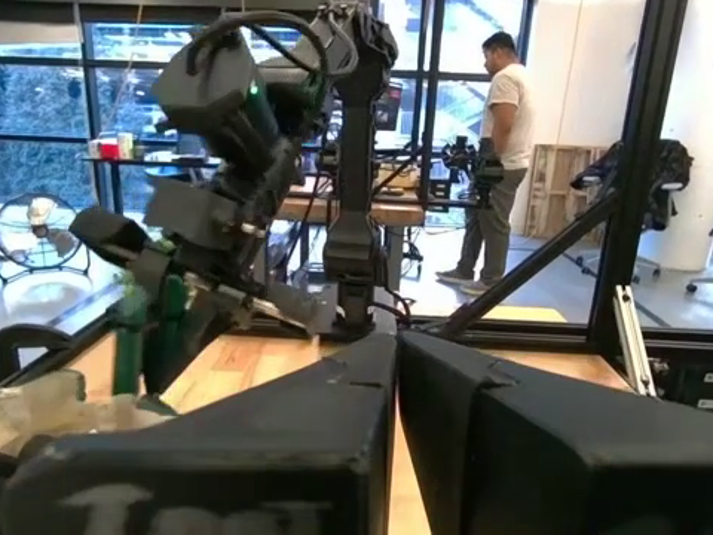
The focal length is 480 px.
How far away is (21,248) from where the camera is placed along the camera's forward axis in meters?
3.39

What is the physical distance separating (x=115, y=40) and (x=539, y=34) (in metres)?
3.73

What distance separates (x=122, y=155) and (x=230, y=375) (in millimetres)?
3959

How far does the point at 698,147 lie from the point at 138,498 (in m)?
4.54

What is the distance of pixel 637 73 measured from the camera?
605 millimetres

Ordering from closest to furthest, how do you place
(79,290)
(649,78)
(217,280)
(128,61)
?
(217,280) → (649,78) → (79,290) → (128,61)

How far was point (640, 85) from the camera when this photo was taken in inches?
23.80

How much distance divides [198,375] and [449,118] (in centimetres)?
375.2

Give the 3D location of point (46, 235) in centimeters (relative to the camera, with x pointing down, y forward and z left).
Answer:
(-23.0, 342.1, 223.2)

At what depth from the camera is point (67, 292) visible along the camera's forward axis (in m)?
3.14

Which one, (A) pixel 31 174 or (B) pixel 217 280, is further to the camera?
(A) pixel 31 174

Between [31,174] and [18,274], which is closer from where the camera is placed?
[18,274]

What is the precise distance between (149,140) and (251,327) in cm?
415.1

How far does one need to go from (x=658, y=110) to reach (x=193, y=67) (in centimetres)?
58.2

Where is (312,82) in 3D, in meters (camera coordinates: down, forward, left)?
(-0.132, 0.343, 0.031)

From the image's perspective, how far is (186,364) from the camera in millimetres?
320

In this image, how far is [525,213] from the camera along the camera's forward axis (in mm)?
4231

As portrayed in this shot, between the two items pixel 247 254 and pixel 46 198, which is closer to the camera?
pixel 247 254

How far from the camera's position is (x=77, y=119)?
4406 millimetres

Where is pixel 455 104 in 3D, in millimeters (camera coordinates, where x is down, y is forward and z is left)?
(-1327, 3938, -806)

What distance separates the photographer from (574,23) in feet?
12.70

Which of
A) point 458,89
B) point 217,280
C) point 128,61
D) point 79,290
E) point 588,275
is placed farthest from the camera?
point 128,61

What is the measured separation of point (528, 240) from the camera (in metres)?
4.25
